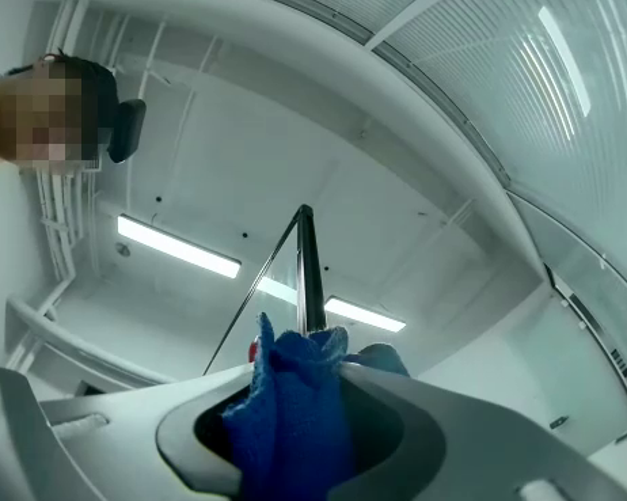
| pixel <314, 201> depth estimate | 7.1 feet |
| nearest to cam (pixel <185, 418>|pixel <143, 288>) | Pixel <185, 418> |
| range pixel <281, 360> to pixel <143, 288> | 11.7 feet |
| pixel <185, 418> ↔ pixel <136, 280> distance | 12.0 feet |
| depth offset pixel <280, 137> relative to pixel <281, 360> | 5.6 feet |
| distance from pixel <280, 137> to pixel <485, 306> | 11.0 feet |
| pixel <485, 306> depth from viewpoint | 7.9 feet |
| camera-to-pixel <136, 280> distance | 8.2 feet |
